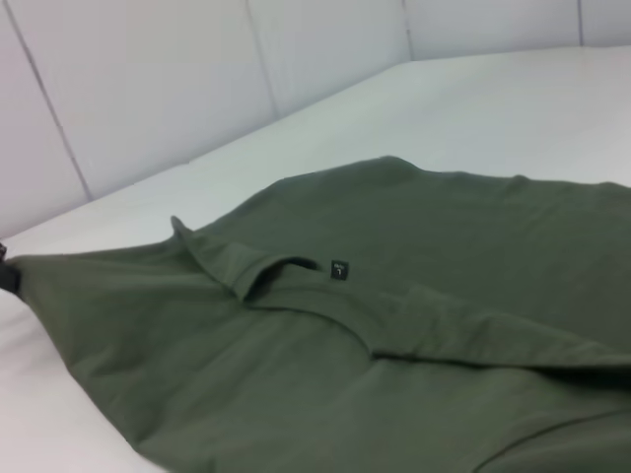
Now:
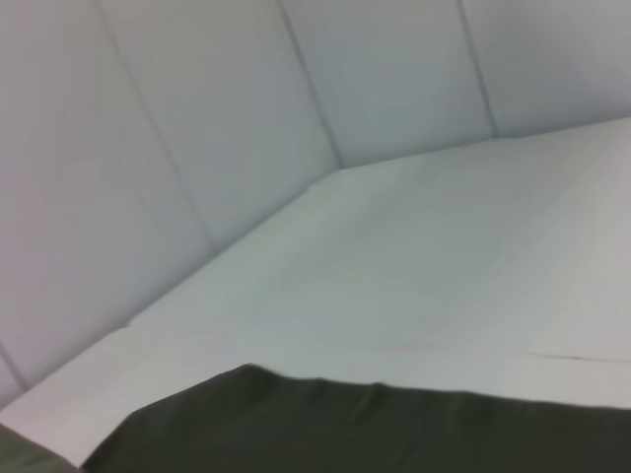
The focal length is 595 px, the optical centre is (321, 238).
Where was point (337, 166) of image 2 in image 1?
[409, 57]
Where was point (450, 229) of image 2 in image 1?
[525, 113]
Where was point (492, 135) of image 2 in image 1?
[579, 43]
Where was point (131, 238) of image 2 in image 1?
[203, 82]
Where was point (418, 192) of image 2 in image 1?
[494, 84]
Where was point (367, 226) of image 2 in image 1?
[437, 106]
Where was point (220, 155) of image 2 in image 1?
[299, 18]
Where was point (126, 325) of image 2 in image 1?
[188, 163]
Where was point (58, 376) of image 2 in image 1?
[122, 193]
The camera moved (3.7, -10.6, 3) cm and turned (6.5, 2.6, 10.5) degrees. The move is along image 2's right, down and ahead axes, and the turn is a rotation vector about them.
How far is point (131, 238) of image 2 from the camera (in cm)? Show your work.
In image 1: (203, 82)
Lens distortion: small
With the camera's turn undone = (203, 82) rotated by (-6.5, -2.6, -10.5) degrees = (157, 177)
Parallax in y = 177 − 238 = -61 px
Pixels from centre = 177 − 238 = -61 px
Depth = (focal length × move down − pixels from centre × move ahead) / parallax = (595 × (-10.6) − (-61) × 3) / (-61) = (-6307 − (-183)) / (-61) = -6124 / (-61) = 100.4 cm
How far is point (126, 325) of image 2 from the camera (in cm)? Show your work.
In image 1: (188, 163)
Lens distortion: small
With the camera's turn undone = (188, 163) rotated by (-6.5, -2.6, -10.5) degrees = (155, 258)
Parallax in y = 258 − 325 = -67 px
Pixels from centre = 258 − 238 = 20 px
Depth = (focal length × move down − pixels from centre × move ahead) / parallax = (595 × (-10.6) − 20 × 3) / (-67) = (-6307 − 60) / (-67) = -6367 / (-67) = 95.0 cm
